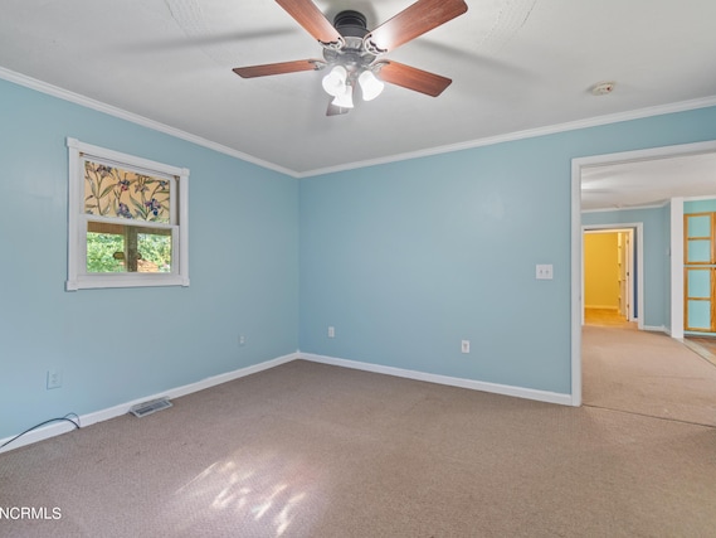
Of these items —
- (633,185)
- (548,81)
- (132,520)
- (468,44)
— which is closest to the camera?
(132,520)

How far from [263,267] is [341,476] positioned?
263 centimetres

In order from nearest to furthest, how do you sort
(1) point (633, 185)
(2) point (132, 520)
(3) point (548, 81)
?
(2) point (132, 520)
(3) point (548, 81)
(1) point (633, 185)

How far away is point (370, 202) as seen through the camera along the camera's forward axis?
4.10 metres

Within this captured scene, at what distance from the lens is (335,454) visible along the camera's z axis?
2.26m

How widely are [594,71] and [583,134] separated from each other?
3.02ft

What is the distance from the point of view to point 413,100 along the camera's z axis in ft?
8.53

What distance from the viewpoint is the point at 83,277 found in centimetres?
259

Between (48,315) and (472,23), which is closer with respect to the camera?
(472,23)

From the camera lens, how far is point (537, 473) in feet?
6.77

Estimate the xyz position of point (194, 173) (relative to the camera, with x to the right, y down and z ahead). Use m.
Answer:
(-1.56, -0.91, 3.37)

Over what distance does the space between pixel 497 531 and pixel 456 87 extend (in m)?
2.55

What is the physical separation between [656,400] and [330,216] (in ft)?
12.1

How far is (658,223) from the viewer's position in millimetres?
6811

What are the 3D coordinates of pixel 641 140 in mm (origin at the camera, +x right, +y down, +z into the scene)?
(2230, -1013, 2858)

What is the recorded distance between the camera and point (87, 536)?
1547 millimetres

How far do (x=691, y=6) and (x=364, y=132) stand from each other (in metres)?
2.15

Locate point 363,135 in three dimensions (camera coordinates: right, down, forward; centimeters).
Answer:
(4, -124, 330)

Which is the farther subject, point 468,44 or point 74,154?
point 74,154

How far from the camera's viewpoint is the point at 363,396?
10.8 ft

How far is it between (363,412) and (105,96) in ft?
10.1

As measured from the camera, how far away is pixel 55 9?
1675 mm
